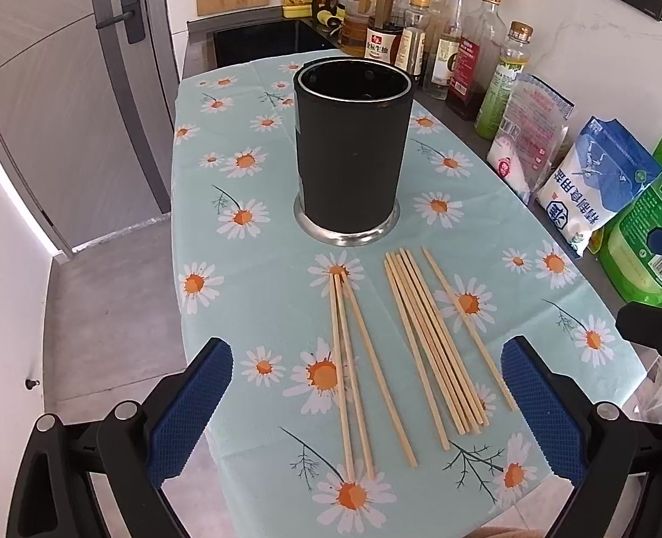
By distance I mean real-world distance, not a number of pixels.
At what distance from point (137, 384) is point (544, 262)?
4.419ft

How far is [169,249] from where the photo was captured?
1458 millimetres

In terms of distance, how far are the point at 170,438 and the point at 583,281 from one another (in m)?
0.420

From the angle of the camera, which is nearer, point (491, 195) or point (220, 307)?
point (220, 307)

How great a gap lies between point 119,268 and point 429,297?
1558 mm

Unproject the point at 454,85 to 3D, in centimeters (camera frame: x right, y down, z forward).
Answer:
(20.9, -32.2, 49.6)

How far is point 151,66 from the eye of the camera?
0.939m

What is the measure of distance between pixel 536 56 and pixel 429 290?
405 mm

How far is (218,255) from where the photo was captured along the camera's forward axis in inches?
13.55

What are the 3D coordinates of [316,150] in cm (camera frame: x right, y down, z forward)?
(-1.4, -10.1, 27.5)

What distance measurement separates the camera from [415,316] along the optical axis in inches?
11.85

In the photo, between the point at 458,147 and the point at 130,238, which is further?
the point at 130,238

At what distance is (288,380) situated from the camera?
27.1 centimetres

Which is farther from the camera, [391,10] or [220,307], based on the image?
[391,10]

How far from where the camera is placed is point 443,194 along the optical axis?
397 millimetres

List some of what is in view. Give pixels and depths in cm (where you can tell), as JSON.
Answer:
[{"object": "door", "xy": [42, 63]}, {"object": "daisy tablecloth", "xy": [238, 297], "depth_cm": 31.6}, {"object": "upright black cylindrical holder", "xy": [352, 156], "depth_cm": 26.7}]

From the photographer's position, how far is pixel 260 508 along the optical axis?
209 mm

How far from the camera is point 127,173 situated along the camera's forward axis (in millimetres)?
1254
